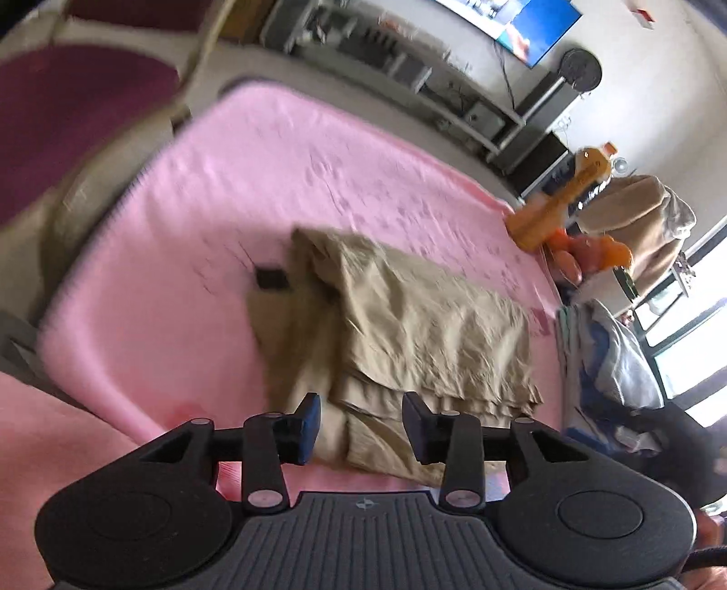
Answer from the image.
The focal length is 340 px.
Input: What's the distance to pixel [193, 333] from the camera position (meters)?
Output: About 0.205 m.
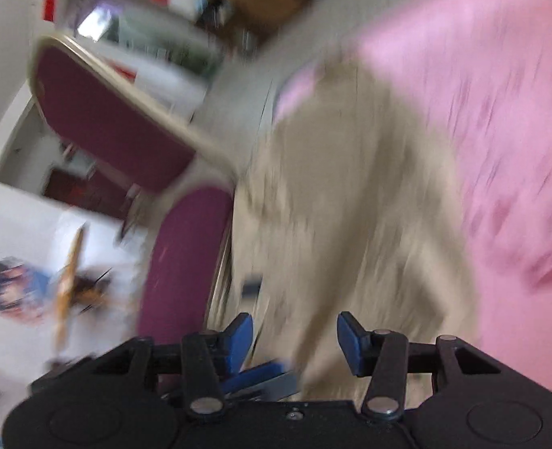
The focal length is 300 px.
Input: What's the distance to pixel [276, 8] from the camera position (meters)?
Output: About 1.783 m.
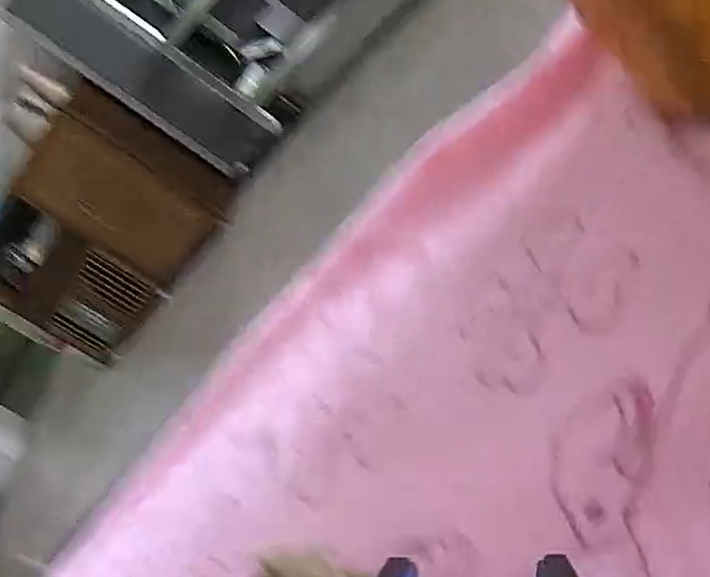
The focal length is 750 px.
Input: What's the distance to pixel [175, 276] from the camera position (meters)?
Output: About 2.415 m.
